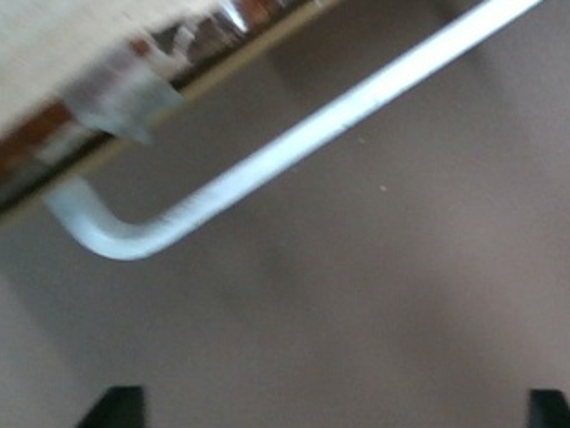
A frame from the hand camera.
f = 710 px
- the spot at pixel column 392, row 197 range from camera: 13.3 in.
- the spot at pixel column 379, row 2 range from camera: 12.6 in.
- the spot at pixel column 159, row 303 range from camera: 14.8 in.
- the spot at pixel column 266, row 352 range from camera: 14.6 in.
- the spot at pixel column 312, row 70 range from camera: 13.1 in.
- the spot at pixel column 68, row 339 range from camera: 15.4 in.
